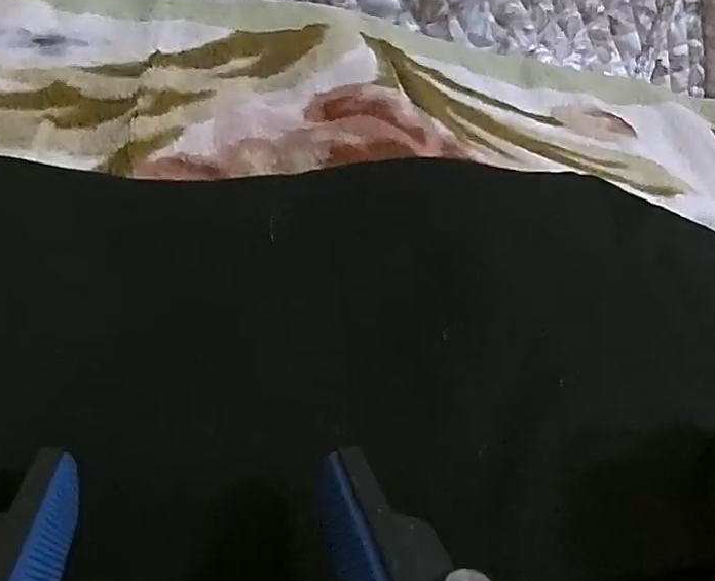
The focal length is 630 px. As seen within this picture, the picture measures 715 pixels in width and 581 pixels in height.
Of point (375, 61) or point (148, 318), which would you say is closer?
point (148, 318)

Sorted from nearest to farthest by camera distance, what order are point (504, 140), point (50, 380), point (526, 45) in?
1. point (50, 380)
2. point (504, 140)
3. point (526, 45)

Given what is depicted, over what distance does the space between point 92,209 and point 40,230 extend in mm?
22

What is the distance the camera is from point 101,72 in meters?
0.293

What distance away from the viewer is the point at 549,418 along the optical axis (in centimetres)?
18.4

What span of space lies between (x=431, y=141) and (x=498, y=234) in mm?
89

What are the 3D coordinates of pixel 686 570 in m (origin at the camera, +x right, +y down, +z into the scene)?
(0.104, 0.080, 0.158)

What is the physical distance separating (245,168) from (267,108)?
2.40 inches

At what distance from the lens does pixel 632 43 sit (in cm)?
63.8

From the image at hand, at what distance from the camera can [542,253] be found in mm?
253

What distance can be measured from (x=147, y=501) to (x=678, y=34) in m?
0.758

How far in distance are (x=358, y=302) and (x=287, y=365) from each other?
37mm

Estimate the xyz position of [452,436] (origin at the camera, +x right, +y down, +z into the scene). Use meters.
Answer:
(0.027, 0.039, 0.169)

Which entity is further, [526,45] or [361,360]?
[526,45]

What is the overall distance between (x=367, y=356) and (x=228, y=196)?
0.084 metres

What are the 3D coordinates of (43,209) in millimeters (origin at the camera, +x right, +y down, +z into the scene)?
(-100, -27, 184)

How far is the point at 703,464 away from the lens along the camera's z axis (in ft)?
0.624

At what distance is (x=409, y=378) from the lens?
0.179m

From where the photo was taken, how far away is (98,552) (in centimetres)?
11.2

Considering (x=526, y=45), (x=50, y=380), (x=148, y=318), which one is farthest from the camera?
(x=526, y=45)

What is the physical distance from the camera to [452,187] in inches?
10.47

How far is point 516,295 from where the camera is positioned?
0.224 meters

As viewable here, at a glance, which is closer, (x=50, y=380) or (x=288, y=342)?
(x=50, y=380)
